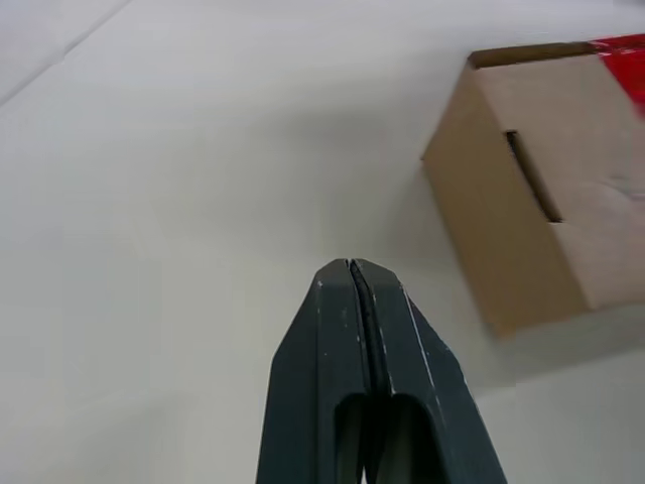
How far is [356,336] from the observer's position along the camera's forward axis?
0.210 ft

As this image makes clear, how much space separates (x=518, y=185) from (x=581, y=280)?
0.118 ft

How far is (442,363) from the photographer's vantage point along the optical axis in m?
0.062

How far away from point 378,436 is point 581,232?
0.305ft

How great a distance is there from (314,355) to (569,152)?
0.113 metres

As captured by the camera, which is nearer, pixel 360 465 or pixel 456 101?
pixel 360 465

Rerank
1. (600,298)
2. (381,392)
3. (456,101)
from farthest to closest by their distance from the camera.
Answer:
(456,101), (600,298), (381,392)

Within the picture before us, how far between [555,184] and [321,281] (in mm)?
89

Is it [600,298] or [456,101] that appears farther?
[456,101]

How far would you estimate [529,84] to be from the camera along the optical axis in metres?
0.138

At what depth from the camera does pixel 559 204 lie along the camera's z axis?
119 millimetres

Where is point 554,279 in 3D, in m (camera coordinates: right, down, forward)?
(0.072, 0.012, 0.122)

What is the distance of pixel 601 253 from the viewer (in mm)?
114

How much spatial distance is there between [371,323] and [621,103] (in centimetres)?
13.2

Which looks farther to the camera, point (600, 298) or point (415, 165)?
point (415, 165)

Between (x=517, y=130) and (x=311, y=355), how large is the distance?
10.9 cm

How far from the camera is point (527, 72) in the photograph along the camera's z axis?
0.140 m

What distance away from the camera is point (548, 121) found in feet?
0.429

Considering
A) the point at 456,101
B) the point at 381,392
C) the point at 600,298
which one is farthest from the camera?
the point at 456,101

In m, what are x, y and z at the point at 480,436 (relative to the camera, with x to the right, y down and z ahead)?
(0.022, 0.027, 0.055)

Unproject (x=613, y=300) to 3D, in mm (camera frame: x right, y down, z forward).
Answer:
(81, 16, 109)

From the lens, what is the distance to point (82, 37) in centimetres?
21.2

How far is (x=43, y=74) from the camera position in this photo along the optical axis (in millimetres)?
202
